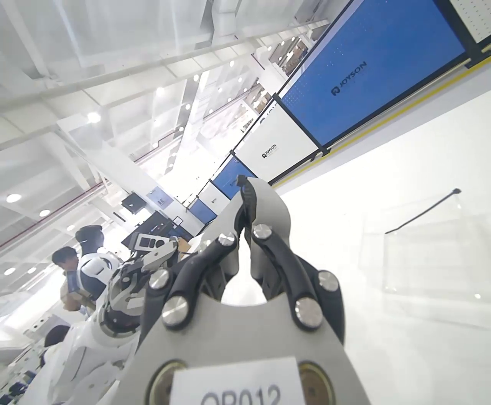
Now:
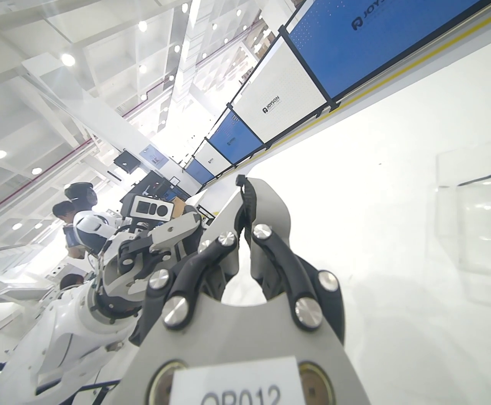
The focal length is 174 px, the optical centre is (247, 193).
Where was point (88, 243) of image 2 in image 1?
[88, 288]
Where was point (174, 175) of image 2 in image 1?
[178, 214]
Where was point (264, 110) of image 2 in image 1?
[264, 156]
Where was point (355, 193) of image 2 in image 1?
[330, 238]
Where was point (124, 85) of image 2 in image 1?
[139, 136]
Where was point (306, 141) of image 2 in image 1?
[296, 191]
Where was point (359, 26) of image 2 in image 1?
[337, 92]
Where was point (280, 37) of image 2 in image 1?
[275, 100]
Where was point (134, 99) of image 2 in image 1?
[146, 146]
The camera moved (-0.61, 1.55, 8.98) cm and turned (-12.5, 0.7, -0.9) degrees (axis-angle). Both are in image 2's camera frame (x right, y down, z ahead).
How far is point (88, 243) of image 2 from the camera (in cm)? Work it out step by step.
Same point in image 1: (88, 288)
Lens distortion: too large to triangulate
Depth ≈ 140.4 cm
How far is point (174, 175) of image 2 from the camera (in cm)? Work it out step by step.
Same point in image 1: (178, 214)
Lens distortion: small
Without the rotation = (178, 214) rotated by (12.5, -0.7, 0.9) degrees = (176, 175)
Shift in x = 176 - 174 = 2 px, too small to triangulate
Depth ≈ 516.6 cm
